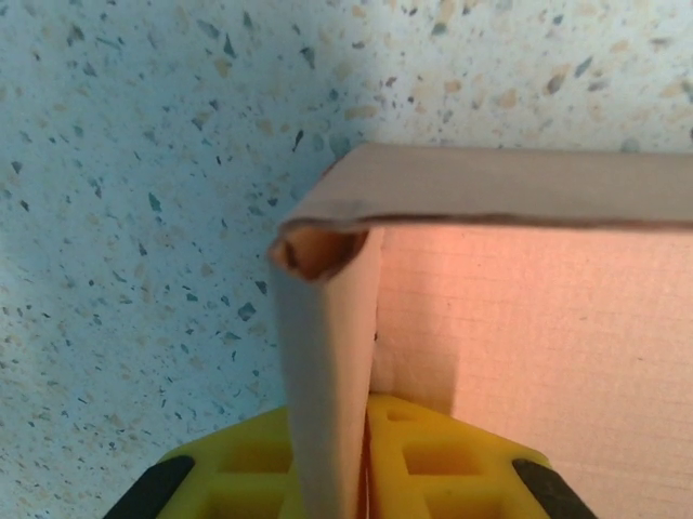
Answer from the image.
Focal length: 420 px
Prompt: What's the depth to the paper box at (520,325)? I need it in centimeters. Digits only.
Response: 7.7

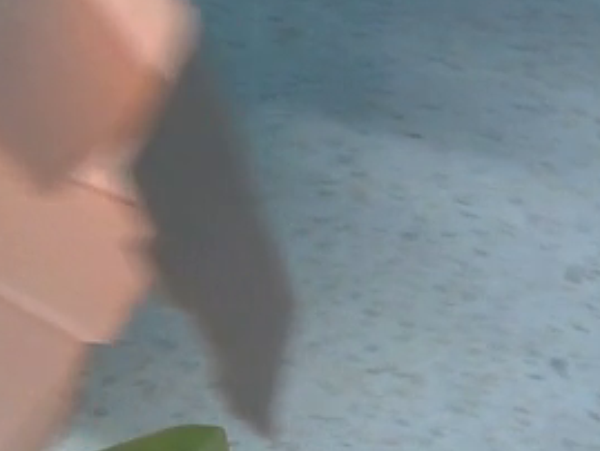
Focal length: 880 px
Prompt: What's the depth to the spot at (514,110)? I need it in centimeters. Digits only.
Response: 32.3

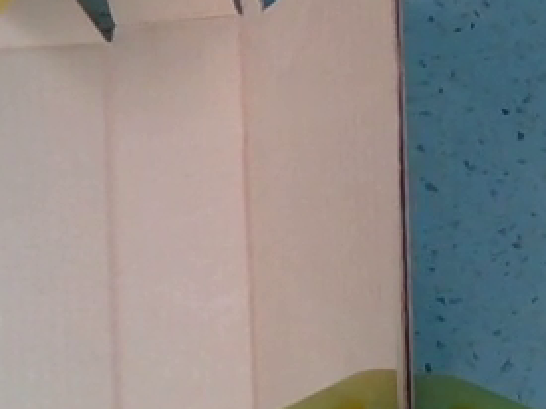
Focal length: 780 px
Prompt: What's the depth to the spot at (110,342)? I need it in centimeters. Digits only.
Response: 23.7

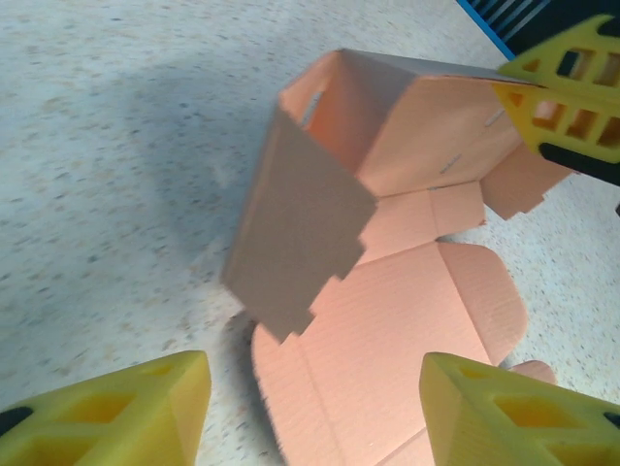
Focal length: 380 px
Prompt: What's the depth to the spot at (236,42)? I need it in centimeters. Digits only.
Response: 27.8

